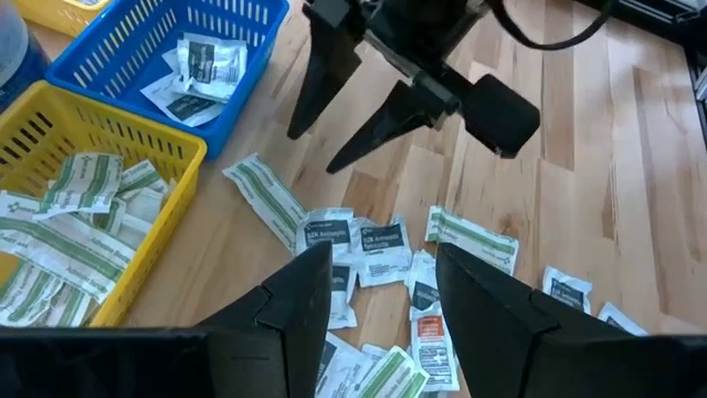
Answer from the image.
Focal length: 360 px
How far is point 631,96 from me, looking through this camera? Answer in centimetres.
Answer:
44.7 centimetres.
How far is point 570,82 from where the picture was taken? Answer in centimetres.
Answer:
43.1 centimetres.
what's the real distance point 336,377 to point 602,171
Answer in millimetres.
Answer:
347 millimetres.
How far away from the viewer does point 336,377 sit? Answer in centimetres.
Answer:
24.0 centimetres.
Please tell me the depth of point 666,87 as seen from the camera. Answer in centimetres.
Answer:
47.0 centimetres.
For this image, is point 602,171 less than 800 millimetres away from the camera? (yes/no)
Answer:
Yes.
